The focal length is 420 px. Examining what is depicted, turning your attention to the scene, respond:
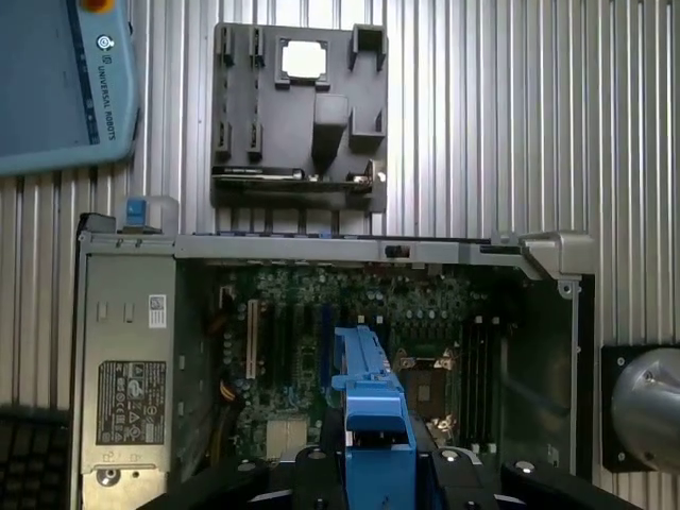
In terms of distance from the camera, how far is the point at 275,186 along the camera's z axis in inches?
17.16

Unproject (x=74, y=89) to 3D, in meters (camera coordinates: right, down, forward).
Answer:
(-0.285, -0.183, 0.445)

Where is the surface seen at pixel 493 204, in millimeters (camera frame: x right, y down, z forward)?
(190, -68, 515)

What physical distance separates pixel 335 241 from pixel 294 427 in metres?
0.247

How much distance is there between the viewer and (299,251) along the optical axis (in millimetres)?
325

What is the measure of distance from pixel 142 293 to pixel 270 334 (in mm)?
175

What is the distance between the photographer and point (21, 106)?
44.4 centimetres

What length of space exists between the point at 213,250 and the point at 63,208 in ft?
0.894

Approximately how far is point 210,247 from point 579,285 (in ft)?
0.986

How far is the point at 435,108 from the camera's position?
511 millimetres

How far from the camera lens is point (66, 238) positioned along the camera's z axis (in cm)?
47.3

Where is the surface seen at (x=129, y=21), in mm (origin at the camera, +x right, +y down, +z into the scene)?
(-246, -279, 483)

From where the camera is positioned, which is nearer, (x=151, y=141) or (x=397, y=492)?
(x=397, y=492)

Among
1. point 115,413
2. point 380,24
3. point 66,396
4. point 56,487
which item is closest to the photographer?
point 115,413

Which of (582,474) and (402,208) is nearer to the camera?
(582,474)

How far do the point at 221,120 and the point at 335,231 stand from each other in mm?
178

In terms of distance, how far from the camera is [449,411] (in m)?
0.483

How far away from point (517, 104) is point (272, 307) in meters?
0.392

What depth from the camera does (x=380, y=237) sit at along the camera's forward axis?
0.487m

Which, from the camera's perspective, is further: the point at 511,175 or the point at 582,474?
the point at 511,175

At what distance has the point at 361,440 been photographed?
107mm

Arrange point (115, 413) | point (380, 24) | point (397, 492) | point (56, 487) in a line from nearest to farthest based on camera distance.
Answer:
point (397, 492)
point (115, 413)
point (56, 487)
point (380, 24)

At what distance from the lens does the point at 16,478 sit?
1.425 feet
